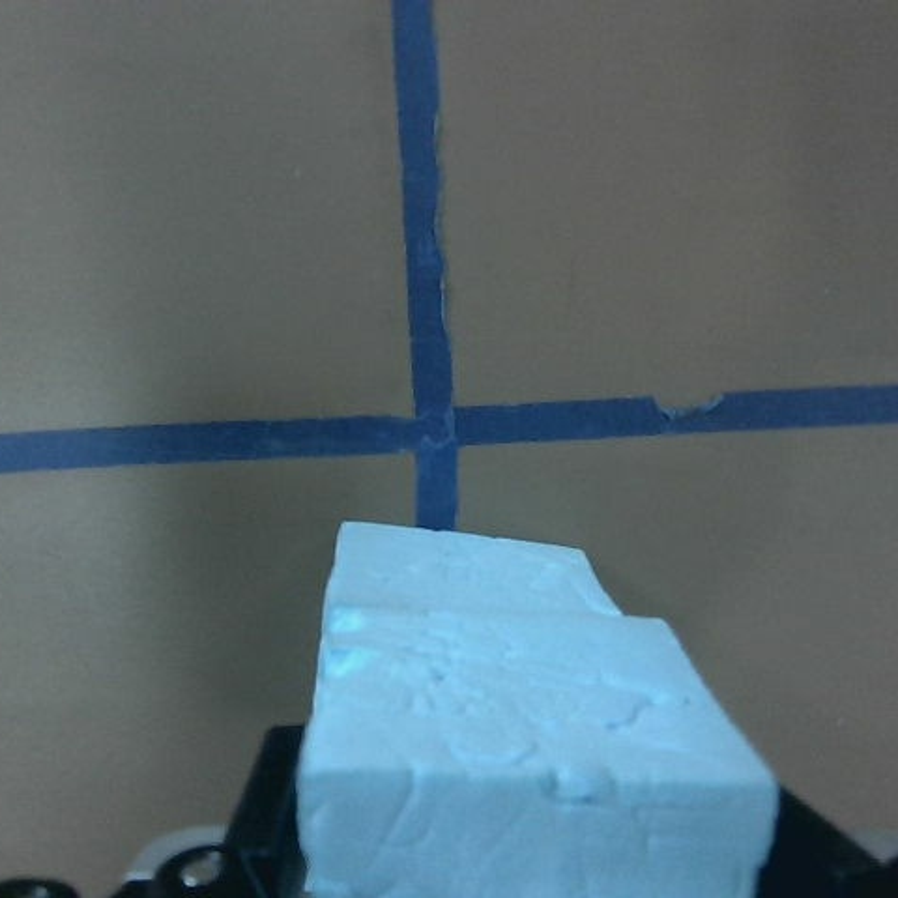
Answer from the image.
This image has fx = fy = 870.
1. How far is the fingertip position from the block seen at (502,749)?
About 1.5 in from the block seen at (502,749).
